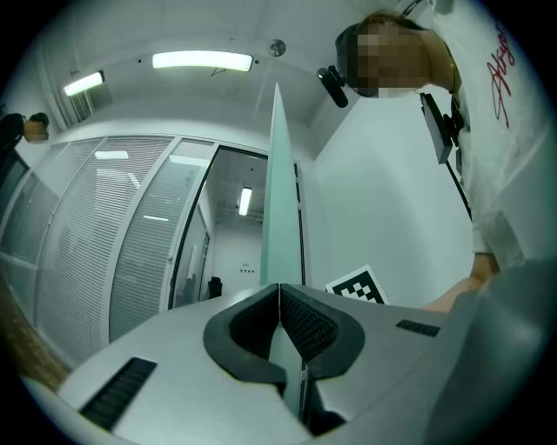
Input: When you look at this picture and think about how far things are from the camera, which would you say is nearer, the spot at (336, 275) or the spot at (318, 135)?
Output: The spot at (336, 275)
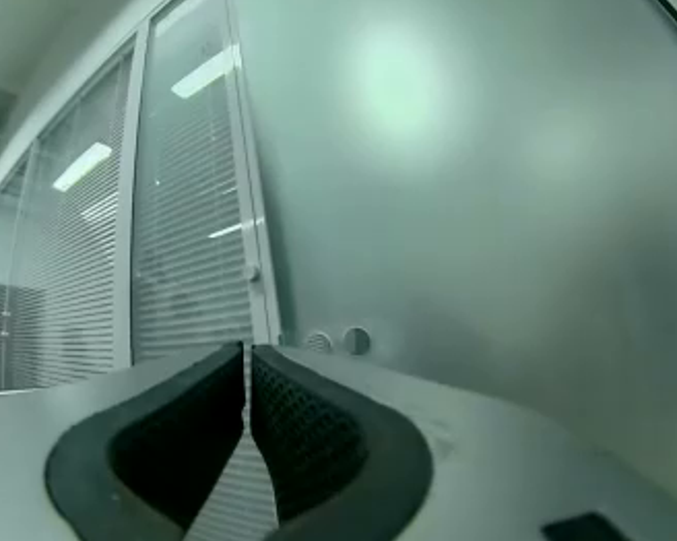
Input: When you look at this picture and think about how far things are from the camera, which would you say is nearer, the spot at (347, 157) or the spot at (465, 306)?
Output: The spot at (465, 306)
